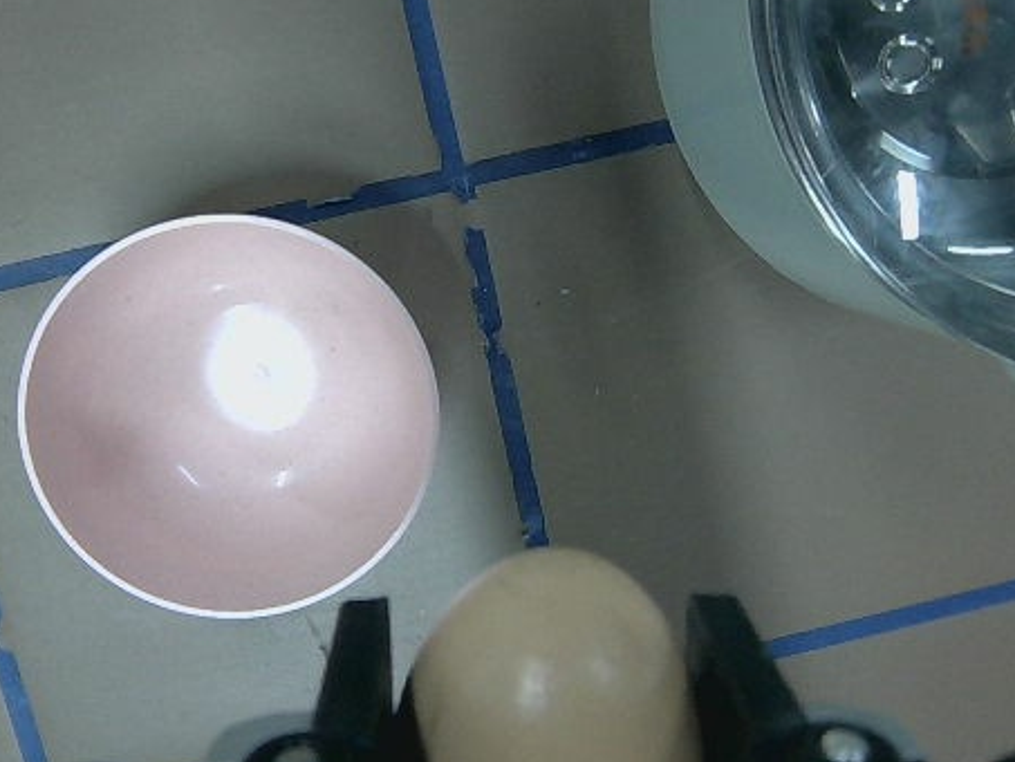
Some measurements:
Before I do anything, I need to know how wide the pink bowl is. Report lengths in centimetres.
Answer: 14.8 cm
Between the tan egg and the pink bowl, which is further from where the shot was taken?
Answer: the pink bowl
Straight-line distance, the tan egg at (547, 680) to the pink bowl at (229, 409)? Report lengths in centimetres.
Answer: 30.9 cm
